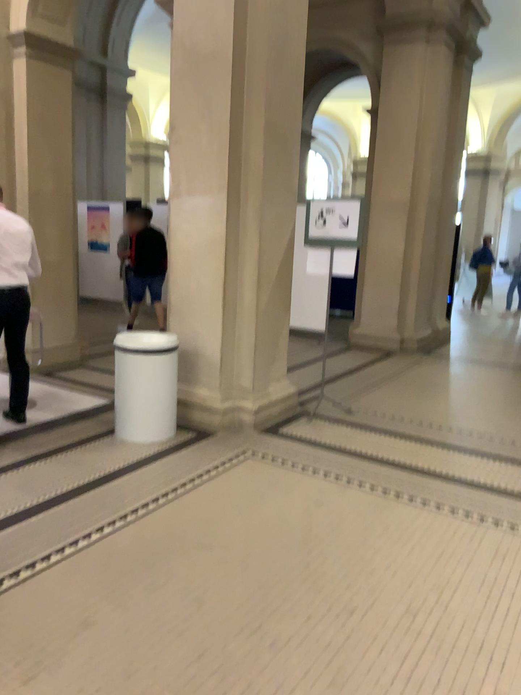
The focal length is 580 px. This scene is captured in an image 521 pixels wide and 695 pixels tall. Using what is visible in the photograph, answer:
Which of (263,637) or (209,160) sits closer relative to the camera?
(263,637)

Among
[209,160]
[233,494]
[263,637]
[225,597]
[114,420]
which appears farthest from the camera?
[114,420]

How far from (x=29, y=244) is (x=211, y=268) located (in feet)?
4.24

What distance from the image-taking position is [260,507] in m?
3.23

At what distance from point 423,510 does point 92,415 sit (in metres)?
2.69

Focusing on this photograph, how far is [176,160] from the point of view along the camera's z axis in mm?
4430

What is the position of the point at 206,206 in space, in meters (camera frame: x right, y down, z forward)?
(-0.41, -1.04, 4.32)

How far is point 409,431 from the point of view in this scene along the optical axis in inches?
183

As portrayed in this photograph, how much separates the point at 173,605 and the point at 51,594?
0.51 metres

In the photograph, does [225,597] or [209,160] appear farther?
[209,160]

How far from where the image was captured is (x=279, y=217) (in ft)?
14.7

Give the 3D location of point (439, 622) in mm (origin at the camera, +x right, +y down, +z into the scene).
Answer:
(714, 1108, 2330)

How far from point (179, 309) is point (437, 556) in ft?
8.74

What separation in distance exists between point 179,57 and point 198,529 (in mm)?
3303

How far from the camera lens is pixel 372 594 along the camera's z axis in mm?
2488

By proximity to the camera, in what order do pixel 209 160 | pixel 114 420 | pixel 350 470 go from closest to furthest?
pixel 350 470, pixel 209 160, pixel 114 420

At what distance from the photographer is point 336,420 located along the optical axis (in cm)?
482

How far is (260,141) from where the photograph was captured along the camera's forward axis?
14.0 ft

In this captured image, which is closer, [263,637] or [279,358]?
[263,637]

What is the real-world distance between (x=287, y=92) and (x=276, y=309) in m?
1.62

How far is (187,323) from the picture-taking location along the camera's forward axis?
455 centimetres

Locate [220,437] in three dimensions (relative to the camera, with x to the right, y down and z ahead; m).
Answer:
(-0.31, 0.68, 4.34)

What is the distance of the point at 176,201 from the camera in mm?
4488
